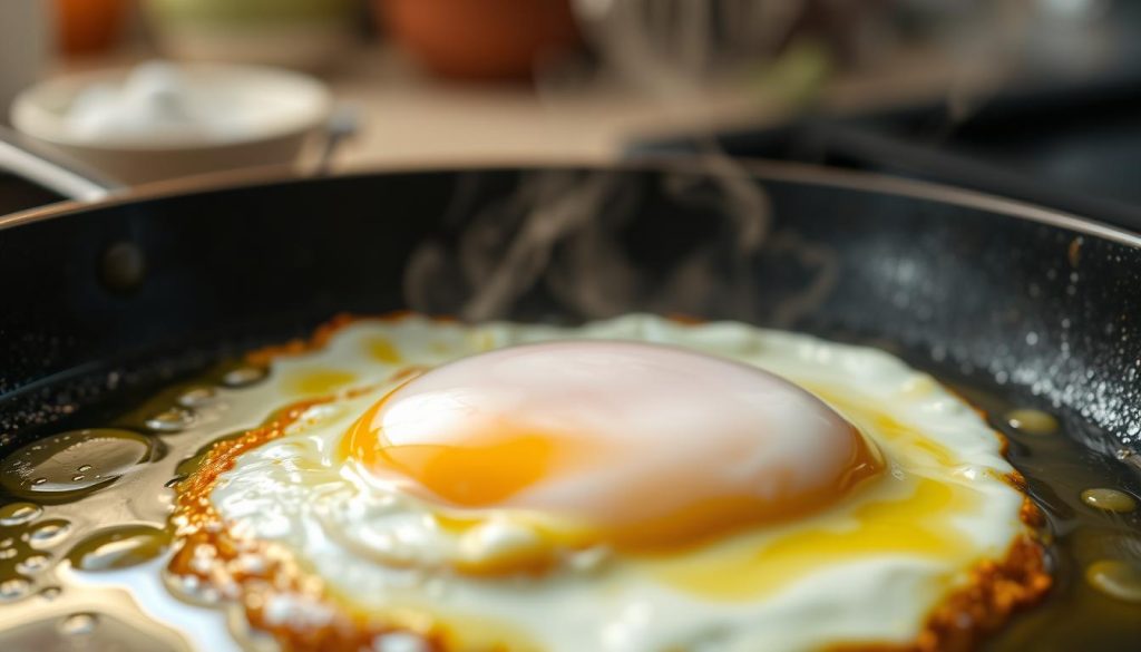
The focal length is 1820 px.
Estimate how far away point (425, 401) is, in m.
0.15
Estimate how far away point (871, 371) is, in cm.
17.5
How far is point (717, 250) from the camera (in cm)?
19.8
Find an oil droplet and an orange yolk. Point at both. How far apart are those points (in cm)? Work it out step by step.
Oil droplet: pixel (119, 548), depth ≈ 14.8 cm
Orange yolk: pixel (614, 448), depth ≈ 14.7 cm
Difference in the image plane ≈ 4.1 cm
Depth difference = 14.8 - 14.7 = 0.1 cm
Straight-line distance = √(difference in the image plane² + depth difference²) = √(4.1² + 0.1²) = 4.1 cm
